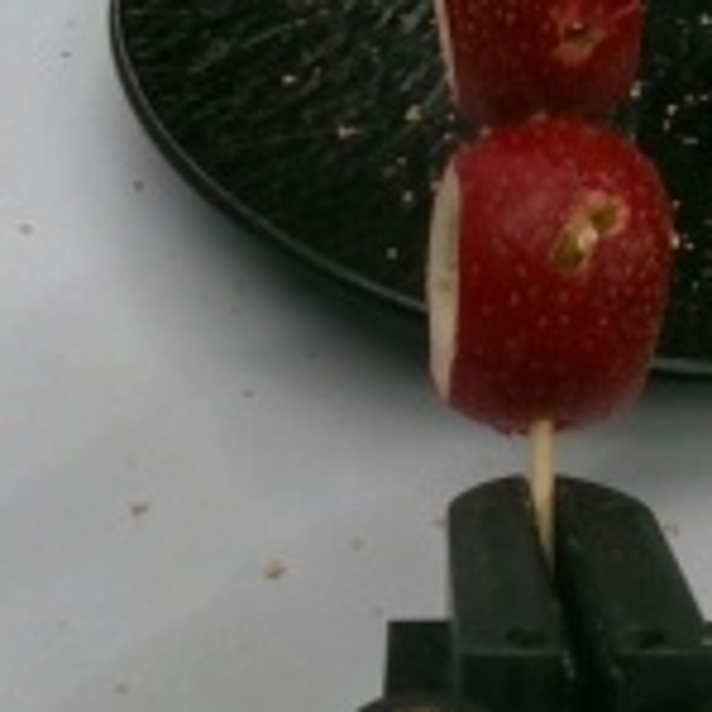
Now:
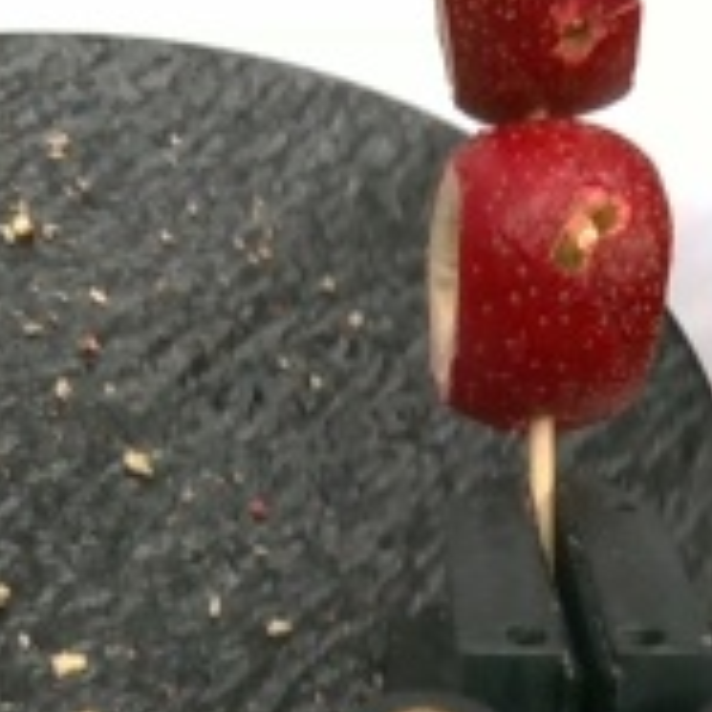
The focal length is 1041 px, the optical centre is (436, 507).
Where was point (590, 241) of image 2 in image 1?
moved
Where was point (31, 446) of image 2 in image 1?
hidden
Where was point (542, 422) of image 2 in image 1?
on the gripper
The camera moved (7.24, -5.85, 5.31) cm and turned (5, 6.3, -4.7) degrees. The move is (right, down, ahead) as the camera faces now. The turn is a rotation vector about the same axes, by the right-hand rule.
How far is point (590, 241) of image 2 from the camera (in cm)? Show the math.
Same point in image 1: it moved, so can't triangulate
Estimated depth: about 9.0 cm
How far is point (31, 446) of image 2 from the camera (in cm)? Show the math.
Same point in image 1: hidden, so can't triangulate
Estimated depth: about 17.3 cm
